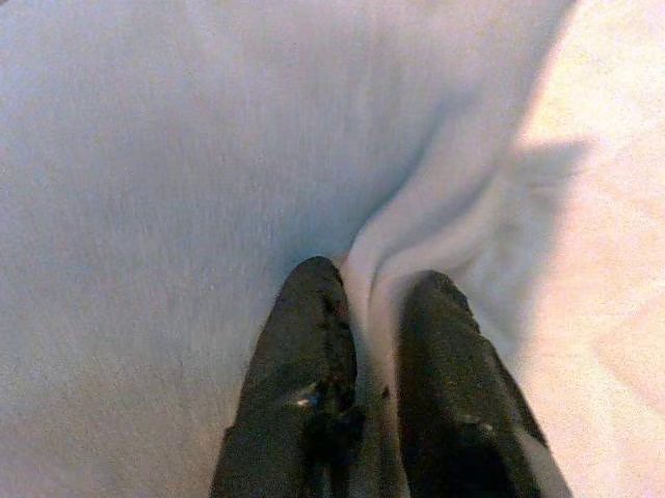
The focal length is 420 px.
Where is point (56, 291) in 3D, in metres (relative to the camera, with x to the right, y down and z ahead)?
(-0.055, 0.009, 0.084)

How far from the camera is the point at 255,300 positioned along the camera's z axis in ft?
0.302

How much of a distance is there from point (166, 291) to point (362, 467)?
50 millimetres

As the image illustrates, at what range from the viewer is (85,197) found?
0.087 meters

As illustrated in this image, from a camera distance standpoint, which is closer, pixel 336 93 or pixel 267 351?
pixel 267 351

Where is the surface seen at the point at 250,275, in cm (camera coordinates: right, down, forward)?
(-1.8, 0.6, 9.2)

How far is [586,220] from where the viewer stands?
13.4cm

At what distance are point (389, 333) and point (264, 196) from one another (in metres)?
0.040

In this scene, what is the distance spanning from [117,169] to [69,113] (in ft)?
0.053

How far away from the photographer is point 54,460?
7.9 centimetres

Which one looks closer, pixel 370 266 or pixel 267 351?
pixel 267 351

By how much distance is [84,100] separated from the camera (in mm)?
90

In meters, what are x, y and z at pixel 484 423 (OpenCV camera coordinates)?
(0.021, 0.025, 0.059)

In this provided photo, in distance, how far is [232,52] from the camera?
9.4cm

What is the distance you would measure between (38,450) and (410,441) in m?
0.069

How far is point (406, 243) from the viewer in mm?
100

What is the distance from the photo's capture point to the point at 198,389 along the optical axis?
8.4cm

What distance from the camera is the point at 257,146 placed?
9.3 cm

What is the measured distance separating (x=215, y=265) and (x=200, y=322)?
0.040 feet

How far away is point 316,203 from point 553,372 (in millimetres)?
79

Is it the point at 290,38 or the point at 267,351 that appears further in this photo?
the point at 290,38
